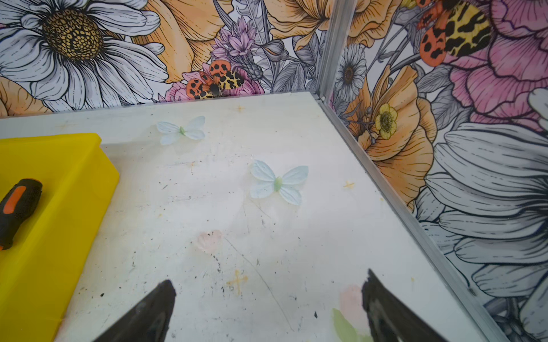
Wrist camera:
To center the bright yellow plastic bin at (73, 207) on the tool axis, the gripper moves 226 mm to the left and 39 mm down.
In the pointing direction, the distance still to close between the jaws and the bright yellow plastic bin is 126 mm.
